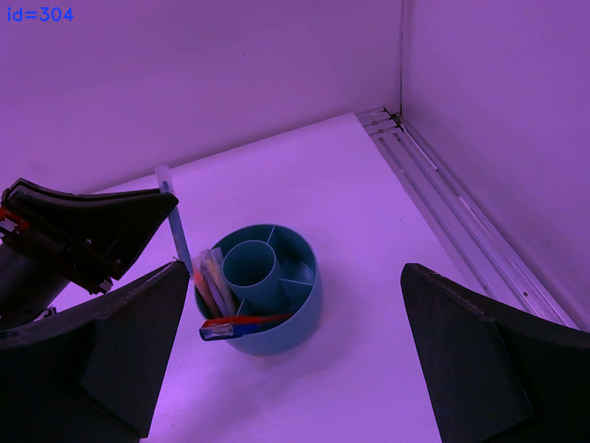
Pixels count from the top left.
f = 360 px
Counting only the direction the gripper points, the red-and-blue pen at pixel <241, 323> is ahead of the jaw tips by 8 centimetres.
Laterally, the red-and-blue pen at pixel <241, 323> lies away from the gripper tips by 5 centimetres left.
